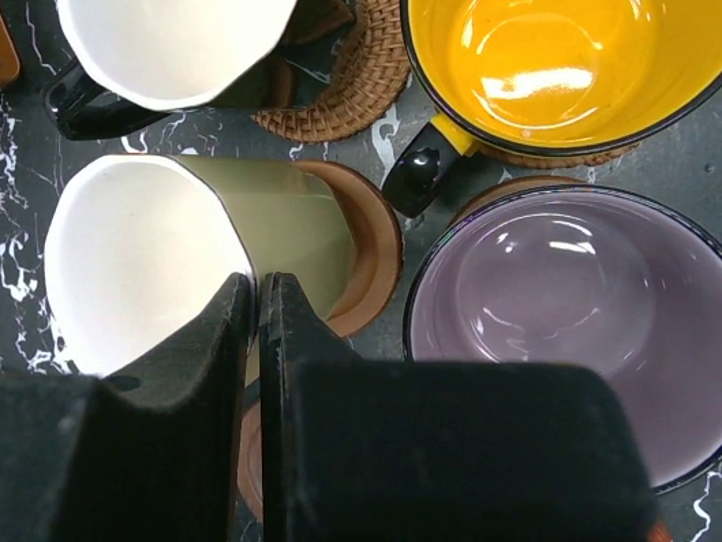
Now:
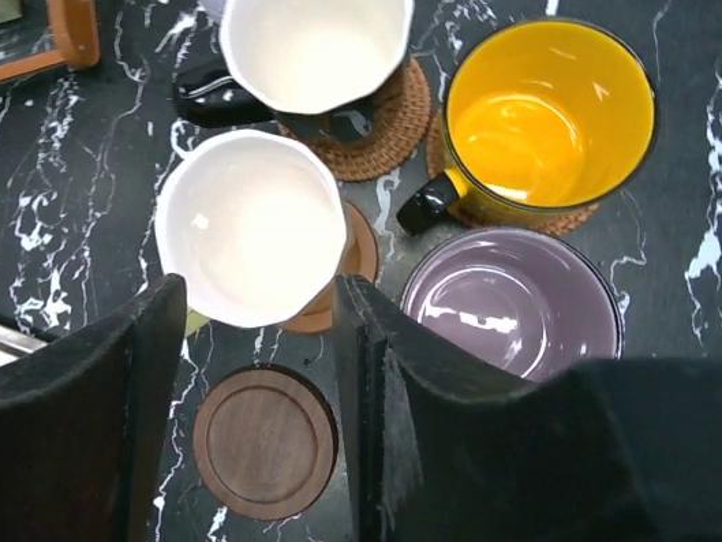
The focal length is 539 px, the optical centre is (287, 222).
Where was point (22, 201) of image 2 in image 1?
out of view
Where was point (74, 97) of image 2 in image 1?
[11, 120]
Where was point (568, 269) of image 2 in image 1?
[652, 228]
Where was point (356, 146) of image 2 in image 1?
[331, 93]
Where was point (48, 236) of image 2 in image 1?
[34, 282]
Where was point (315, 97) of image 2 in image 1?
[203, 76]
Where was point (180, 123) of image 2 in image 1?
hidden
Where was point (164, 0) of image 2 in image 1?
out of view
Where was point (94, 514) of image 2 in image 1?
on the gripper
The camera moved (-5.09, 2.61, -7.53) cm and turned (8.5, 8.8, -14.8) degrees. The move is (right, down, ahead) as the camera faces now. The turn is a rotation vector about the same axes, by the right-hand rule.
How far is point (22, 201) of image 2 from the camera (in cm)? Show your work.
Same point in image 1: out of view, so can't triangulate
Depth by eye ≈ 38.8 cm
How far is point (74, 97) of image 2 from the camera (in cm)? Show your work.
Same point in image 1: (11, 120)
Lens distortion: small
Corrected for the turn = (11, 120) rotated by (-8.5, -8.8, 14.8) degrees = (-64, 113)
Parallax in x = -64 - 74 = -138 px
Pixels from centre = -64 - 287 = -351 px
Depth = (focal length · move right - pixels from centre · move ahead) / parallax = (539 · (-5.09) - (-351) · (-7.53)) / (-138) = (-2743.51 - 2643.03) / (-138) = -5386.54 / (-138) = 39.0 cm
